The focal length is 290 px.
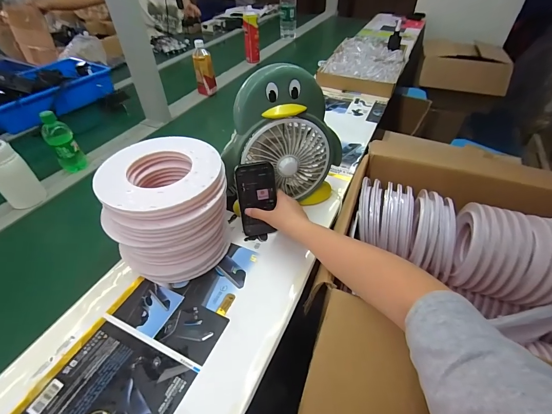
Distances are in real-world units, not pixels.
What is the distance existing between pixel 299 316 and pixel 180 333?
21.7 cm

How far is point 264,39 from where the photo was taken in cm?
230.1

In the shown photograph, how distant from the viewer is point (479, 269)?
0.60 meters

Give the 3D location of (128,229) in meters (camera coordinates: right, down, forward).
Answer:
(-0.228, 0.035, 0.447)

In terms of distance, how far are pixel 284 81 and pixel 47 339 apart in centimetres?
57.2

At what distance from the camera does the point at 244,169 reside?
1.817 feet

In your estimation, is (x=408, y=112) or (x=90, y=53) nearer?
(x=90, y=53)

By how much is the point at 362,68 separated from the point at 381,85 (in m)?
0.14

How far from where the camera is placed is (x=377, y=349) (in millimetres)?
425

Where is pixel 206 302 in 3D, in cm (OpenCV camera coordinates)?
(-12.0, 16.5, 50.0)

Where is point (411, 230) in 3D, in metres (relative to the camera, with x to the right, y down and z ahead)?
(0.291, 0.051, 0.622)

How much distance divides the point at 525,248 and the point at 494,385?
0.50 m

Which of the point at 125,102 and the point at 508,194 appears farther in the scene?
the point at 125,102

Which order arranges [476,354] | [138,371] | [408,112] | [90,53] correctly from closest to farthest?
[476,354] → [138,371] → [90,53] → [408,112]

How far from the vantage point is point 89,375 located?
1.376 ft

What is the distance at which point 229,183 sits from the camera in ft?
1.87

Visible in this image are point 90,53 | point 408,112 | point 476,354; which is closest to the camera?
point 476,354

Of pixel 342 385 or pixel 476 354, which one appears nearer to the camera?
pixel 476 354

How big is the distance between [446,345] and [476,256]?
42.0 centimetres

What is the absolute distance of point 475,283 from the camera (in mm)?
630

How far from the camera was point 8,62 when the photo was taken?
1550mm

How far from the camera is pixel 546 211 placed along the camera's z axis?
75.7cm

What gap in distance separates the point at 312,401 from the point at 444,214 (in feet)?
1.50
